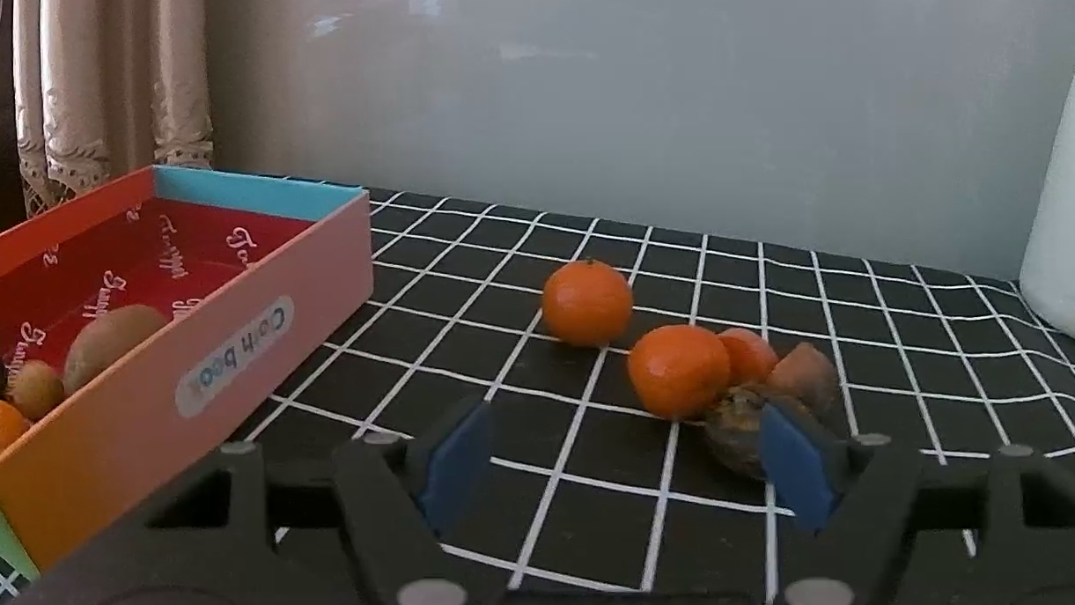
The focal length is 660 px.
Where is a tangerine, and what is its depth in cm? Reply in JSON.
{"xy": [679, 365], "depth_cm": 24.2}
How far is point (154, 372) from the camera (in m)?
0.16
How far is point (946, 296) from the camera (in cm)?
39.2
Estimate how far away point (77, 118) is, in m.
0.39
